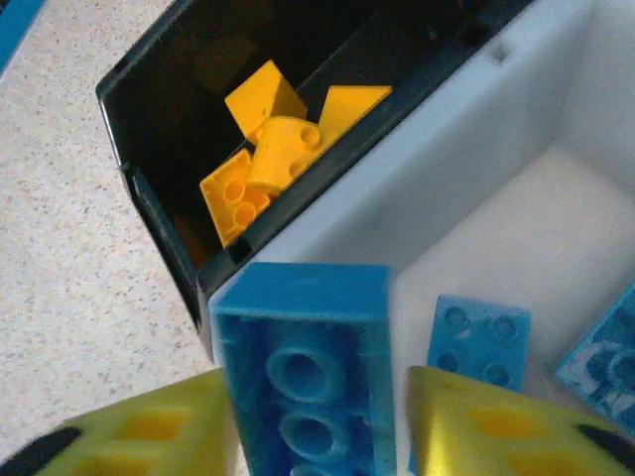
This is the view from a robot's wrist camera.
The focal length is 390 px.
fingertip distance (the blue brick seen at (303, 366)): 0.7 inches
